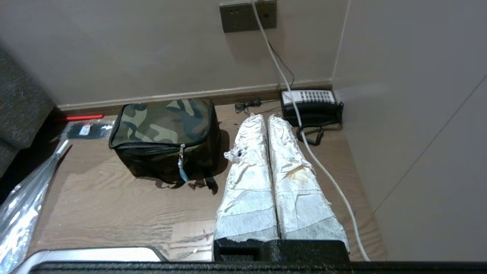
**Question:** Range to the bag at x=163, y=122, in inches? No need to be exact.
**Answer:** 30

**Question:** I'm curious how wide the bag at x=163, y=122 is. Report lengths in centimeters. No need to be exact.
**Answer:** 34

